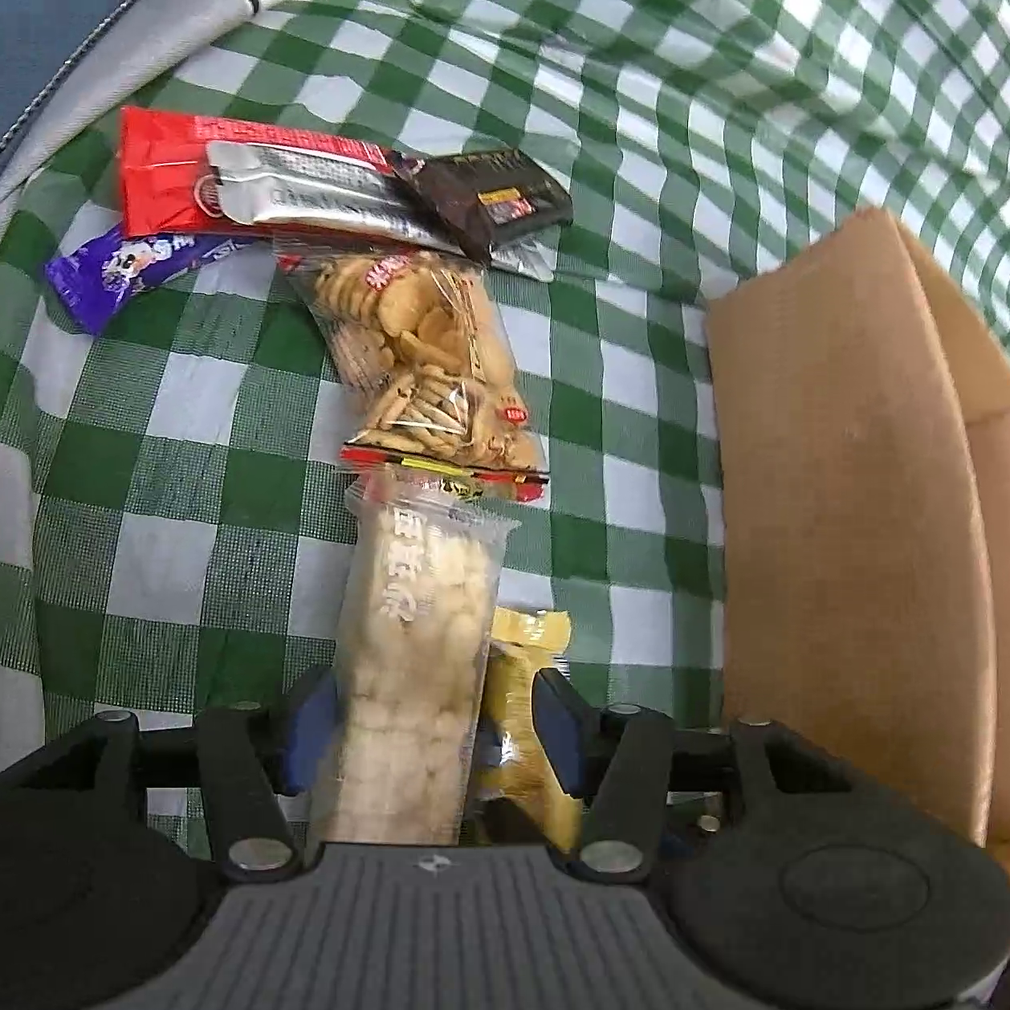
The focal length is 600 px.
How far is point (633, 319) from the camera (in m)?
0.28
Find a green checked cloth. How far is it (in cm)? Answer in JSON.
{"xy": [150, 563], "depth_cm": 16.8}
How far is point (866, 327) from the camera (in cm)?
19.5
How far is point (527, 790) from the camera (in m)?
0.17
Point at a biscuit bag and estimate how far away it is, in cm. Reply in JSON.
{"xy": [430, 361], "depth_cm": 18.9}
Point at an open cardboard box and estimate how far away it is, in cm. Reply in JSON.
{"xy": [847, 523], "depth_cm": 19.9}
